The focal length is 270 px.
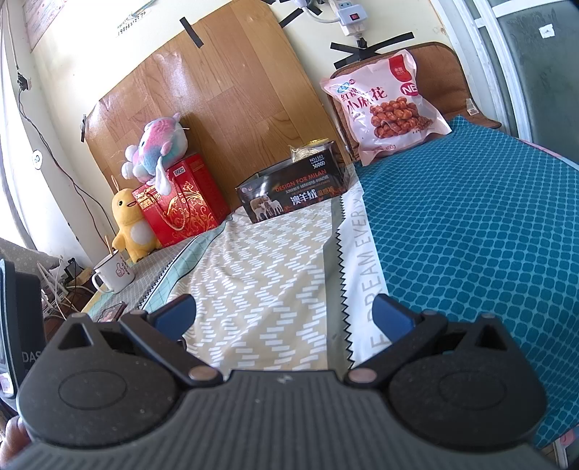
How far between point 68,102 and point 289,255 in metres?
1.01

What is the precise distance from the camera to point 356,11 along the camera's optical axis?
0.44 m

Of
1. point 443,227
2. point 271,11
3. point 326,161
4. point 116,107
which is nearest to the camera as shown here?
point 443,227

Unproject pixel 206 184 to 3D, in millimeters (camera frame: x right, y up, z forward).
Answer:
(-200, 127, 686)

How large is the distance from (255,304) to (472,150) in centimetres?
41.5

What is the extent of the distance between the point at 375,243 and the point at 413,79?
0.43m

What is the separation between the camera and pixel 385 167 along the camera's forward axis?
0.45 meters

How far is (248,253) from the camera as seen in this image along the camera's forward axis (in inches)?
16.72

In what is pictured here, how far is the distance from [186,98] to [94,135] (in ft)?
1.32

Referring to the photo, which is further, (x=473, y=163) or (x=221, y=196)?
(x=221, y=196)

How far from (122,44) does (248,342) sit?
90.3 centimetres

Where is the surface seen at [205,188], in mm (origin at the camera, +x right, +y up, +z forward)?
(-200, 113, 674)

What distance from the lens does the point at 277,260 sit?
1.174 ft

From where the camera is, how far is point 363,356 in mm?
180

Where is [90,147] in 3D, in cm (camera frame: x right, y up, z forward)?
(-68.9, 30.4, 75.4)

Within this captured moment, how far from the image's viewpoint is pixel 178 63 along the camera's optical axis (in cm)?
59.6

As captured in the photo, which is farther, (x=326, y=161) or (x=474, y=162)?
(x=326, y=161)

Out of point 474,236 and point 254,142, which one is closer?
point 474,236

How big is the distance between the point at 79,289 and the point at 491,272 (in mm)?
1086

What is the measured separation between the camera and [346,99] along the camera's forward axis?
0.54 m

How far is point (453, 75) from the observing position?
49.9 centimetres

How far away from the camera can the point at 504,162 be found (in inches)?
10.88

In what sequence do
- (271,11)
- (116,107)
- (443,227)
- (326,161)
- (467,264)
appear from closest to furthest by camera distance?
1. (467,264)
2. (443,227)
3. (326,161)
4. (271,11)
5. (116,107)
